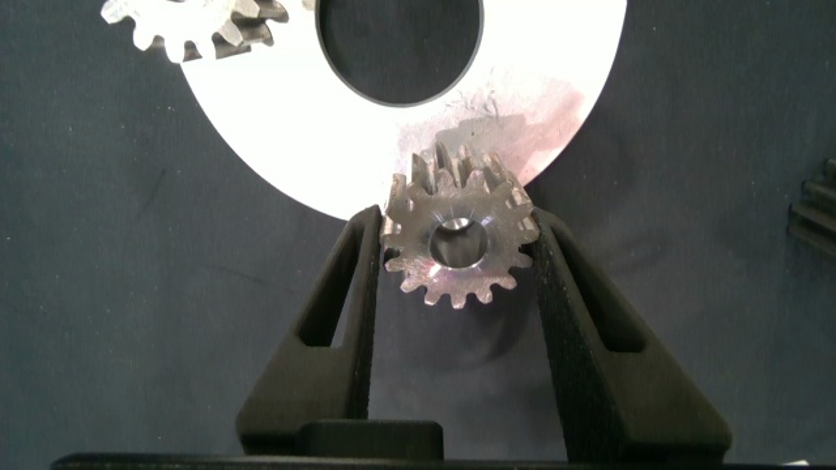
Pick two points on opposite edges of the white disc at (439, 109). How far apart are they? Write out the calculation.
Actual span ≈ 13.1 cm
Edge pixels: (204, 109), (589, 109)
Apparent span = 589 - 204 = 385 px
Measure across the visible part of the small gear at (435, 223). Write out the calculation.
Actual span ≈ 3.6 cm
Edge pixels: (386, 212), (523, 244)
Apparent span = sqrt((523 - 386)^2 + (244 - 212)^2) = 141 px
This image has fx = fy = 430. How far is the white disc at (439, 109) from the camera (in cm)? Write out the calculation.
Depth = focal length * actual span / apparent span = 430 * 13.1 / 385 = 14.6 cm
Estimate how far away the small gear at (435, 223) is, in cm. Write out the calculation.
Depth = focal length * actual span / apparent span = 430 * 3.6 / 141 = 11.0 cm
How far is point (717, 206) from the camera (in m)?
0.172
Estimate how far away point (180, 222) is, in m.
0.162
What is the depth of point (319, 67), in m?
0.136
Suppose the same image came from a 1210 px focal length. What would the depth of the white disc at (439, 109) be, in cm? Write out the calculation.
Depth = focal length * actual span / apparent span = 1210 * 13.1 / 385 = 41.2 cm
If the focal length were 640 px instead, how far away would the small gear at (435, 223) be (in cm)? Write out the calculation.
Depth = focal length * actual span / apparent span = 640 * 3.6 / 141 = 16.3 cm
